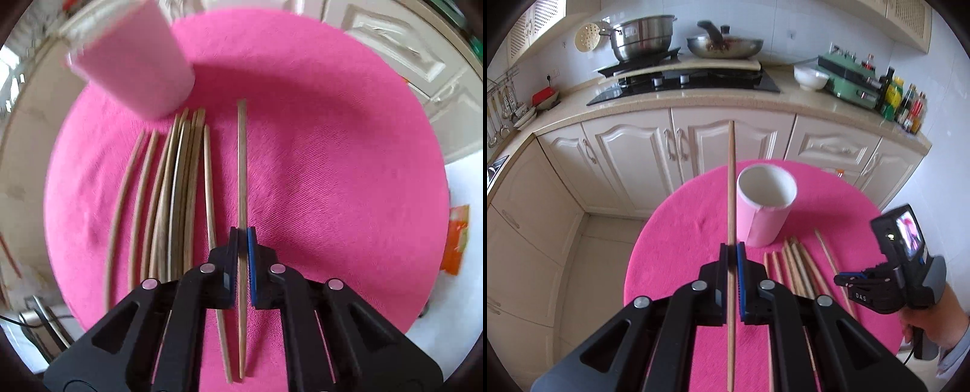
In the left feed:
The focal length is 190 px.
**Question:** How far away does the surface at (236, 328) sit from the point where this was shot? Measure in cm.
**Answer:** It's about 11.5 cm away.

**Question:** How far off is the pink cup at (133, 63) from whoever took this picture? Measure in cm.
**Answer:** The camera is 8.5 cm from the pink cup at (133, 63).

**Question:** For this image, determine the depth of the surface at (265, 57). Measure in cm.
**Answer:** Roughly 15.7 cm.

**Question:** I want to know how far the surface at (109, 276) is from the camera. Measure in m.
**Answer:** It's roughly 0.133 m from the lens.

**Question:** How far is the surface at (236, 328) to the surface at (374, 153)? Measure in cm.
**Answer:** It comes to 18.4 cm.

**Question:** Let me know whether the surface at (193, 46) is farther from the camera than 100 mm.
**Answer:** Yes

